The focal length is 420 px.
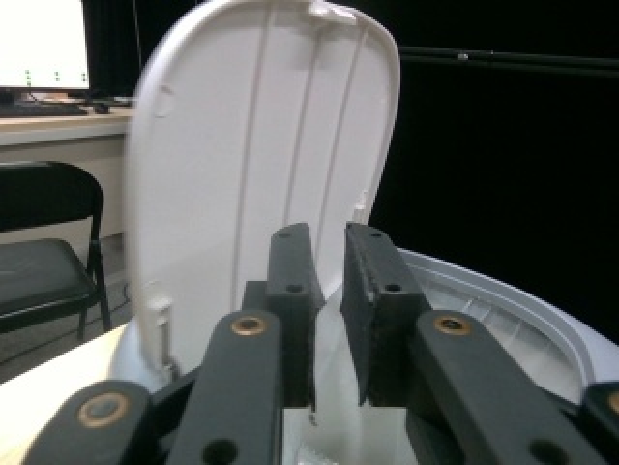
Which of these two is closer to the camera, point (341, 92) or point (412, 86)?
point (341, 92)

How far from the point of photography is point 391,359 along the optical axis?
81mm

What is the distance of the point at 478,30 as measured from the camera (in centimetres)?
103.6

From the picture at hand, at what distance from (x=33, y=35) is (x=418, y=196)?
5.092 ft

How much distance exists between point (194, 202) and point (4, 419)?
0.424 metres

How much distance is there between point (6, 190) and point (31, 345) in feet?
2.864

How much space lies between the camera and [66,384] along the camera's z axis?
1.483 ft

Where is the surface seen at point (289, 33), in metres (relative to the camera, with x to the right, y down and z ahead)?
(-0.007, -0.070, 0.147)

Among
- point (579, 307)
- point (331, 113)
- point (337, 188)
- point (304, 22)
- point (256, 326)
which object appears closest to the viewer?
point (256, 326)

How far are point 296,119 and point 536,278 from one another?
104.7 centimetres

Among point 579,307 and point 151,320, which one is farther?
point 579,307

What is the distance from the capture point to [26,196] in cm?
88.6

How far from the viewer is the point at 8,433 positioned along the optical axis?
38.6 cm

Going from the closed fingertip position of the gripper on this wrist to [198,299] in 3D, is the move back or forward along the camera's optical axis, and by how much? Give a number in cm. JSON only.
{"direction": "forward", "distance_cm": 3.0}

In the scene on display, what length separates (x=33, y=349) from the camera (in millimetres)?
1451

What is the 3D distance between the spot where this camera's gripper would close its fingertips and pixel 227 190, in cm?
4.8

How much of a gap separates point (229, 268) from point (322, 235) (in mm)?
72

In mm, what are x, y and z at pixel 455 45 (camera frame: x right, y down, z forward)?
(367, -471, 1076)

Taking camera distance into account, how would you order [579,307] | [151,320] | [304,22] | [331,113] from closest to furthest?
[151,320]
[304,22]
[331,113]
[579,307]

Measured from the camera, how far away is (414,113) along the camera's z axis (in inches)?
45.75

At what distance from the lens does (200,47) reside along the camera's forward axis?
0.387 feet

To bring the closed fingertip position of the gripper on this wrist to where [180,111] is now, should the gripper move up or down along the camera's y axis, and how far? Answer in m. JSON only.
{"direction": "up", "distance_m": 0.043}

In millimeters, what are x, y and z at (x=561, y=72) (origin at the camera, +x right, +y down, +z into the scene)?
(548, -347, 938)

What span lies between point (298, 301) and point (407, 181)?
118.1 centimetres

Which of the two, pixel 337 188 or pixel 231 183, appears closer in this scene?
pixel 231 183

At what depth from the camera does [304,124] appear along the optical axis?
175mm

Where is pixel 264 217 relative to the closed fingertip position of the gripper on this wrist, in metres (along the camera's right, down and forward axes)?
(-0.022, -0.013, 0.058)
